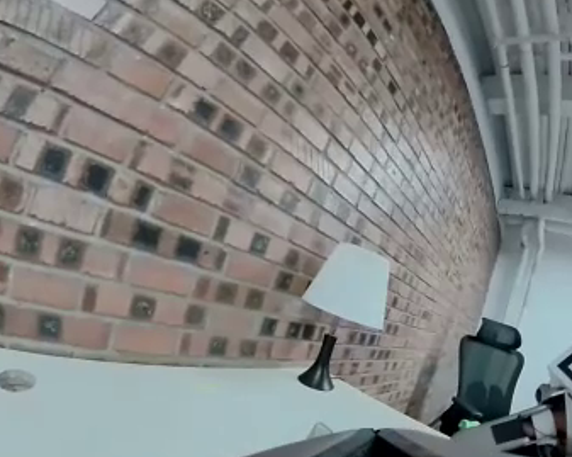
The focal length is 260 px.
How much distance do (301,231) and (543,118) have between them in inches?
77.95

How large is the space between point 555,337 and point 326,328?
107.77 inches

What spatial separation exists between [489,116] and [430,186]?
110.4cm

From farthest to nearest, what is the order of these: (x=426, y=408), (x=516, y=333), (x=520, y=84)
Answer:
(x=426, y=408) > (x=520, y=84) > (x=516, y=333)

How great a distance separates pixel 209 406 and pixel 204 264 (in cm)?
26.2

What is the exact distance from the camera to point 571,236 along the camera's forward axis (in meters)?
1.728

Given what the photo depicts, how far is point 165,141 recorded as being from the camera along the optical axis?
1.526 ft

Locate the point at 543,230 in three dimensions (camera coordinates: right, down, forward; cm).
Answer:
(257.2, -15.5, 181.0)

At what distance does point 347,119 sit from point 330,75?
0.412 feet

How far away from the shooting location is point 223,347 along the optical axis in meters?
0.541

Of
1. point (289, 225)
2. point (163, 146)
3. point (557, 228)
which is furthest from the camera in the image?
point (557, 228)

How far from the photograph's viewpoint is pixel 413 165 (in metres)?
0.946

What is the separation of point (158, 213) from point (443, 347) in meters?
1.916

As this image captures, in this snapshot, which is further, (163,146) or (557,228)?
(557,228)

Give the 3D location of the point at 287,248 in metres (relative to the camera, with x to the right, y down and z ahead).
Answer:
(0.003, 0.048, 0.633)

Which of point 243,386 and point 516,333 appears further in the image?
point 516,333

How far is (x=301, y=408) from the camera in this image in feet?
1.410

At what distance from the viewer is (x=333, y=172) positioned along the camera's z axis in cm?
70.0

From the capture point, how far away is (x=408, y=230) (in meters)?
0.969

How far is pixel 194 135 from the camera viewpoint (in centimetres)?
49.3

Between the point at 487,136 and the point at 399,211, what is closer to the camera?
the point at 399,211

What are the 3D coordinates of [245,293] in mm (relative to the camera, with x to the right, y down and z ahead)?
(-94, 139, 572)

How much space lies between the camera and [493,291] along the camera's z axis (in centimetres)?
218.6
